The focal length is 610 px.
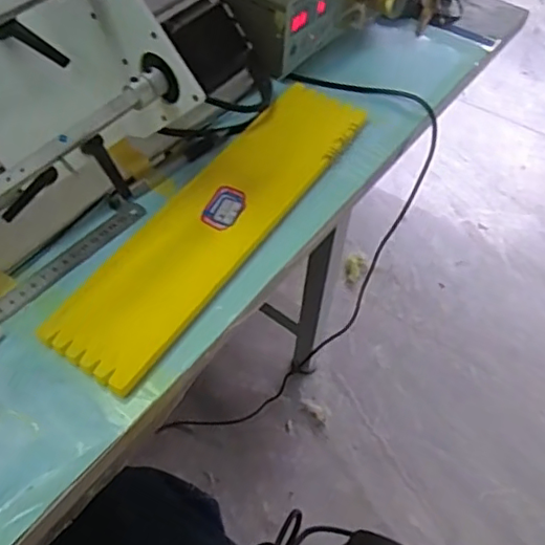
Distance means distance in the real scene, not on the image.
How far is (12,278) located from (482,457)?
0.96 m

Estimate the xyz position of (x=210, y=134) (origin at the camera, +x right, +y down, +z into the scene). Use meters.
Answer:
(-0.059, -0.129, 0.570)

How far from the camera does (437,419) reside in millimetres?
1186

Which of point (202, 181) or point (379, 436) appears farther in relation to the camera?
point (379, 436)

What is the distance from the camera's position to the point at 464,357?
1262 millimetres

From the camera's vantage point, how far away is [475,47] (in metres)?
0.69

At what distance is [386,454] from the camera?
1.14m

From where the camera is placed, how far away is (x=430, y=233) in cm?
152.8

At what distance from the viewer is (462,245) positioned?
150.0cm

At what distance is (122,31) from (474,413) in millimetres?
1015

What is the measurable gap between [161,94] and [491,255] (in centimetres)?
122.3

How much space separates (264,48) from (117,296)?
0.31 meters

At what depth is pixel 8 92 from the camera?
45.4 centimetres

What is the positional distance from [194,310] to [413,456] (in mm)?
822

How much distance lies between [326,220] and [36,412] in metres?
0.27

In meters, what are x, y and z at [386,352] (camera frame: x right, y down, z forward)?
(0.239, 0.170, 1.303)

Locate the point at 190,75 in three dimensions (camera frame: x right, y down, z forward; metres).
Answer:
(-0.056, -0.133, 0.412)

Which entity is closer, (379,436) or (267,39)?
(267,39)

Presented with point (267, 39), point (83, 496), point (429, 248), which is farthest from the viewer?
point (429, 248)

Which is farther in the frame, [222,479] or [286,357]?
[286,357]

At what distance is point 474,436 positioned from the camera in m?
1.17

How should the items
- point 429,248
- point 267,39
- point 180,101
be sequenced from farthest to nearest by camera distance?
point 429,248 → point 267,39 → point 180,101

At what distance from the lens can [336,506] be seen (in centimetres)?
108.8
